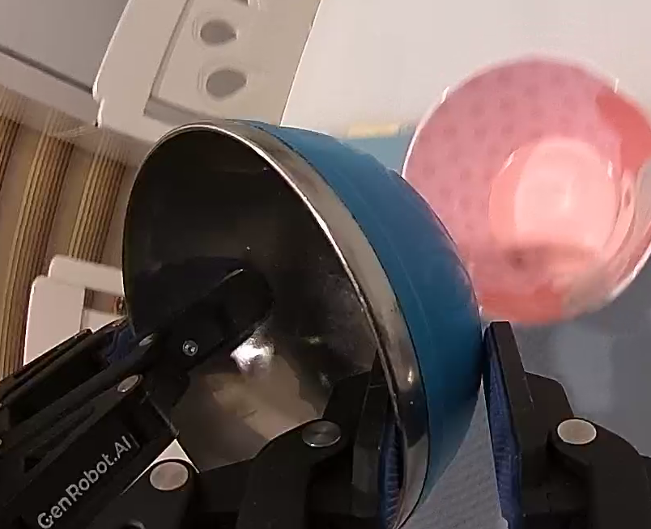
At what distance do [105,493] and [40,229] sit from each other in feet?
4.637

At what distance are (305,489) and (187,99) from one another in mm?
490

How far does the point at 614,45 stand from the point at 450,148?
0.430 ft

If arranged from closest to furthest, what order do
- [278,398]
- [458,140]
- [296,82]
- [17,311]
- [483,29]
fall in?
[278,398] → [458,140] → [483,29] → [296,82] → [17,311]

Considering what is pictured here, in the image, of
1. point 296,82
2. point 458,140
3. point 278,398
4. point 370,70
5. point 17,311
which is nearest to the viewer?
point 278,398

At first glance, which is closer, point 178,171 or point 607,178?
point 178,171

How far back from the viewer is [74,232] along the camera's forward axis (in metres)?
1.372

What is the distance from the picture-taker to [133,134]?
0.464m

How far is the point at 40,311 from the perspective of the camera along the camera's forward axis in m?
0.442

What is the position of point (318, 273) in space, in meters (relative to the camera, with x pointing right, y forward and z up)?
(-0.002, 0.163, -0.003)

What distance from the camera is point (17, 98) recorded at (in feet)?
2.469

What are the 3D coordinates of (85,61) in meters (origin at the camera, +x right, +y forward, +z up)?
(-0.451, 0.771, 0.337)

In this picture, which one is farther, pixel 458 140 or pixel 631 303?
pixel 458 140

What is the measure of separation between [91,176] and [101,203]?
87mm

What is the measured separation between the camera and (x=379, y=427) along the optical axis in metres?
0.084

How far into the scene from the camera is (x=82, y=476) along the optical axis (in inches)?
4.49

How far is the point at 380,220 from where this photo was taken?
95 millimetres

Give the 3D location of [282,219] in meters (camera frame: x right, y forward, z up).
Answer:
(-0.014, 0.161, 0.014)

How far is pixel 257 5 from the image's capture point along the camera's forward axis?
52.0 cm

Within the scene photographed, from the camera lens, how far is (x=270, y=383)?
17.1cm

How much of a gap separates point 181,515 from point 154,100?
1.573ft

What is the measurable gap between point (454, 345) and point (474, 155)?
182mm

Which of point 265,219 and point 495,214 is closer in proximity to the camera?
point 265,219
